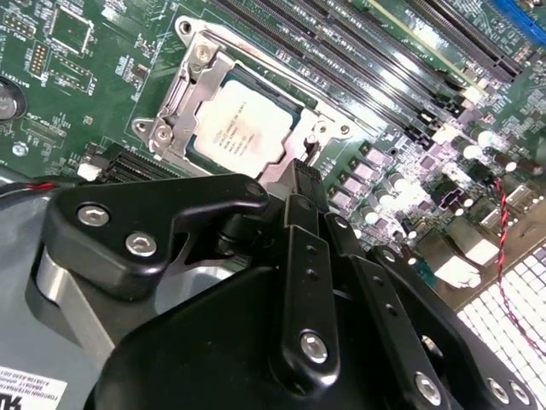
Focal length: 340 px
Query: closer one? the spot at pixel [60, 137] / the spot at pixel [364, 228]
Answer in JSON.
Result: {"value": "spot at pixel [60, 137]"}
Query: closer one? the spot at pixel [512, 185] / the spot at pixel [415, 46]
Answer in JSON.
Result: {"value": "spot at pixel [415, 46]"}
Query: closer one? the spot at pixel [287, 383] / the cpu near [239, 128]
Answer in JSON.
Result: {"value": "spot at pixel [287, 383]"}
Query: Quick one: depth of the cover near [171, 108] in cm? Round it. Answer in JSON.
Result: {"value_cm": 17}
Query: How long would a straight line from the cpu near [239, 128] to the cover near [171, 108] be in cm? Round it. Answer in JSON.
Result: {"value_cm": 4}
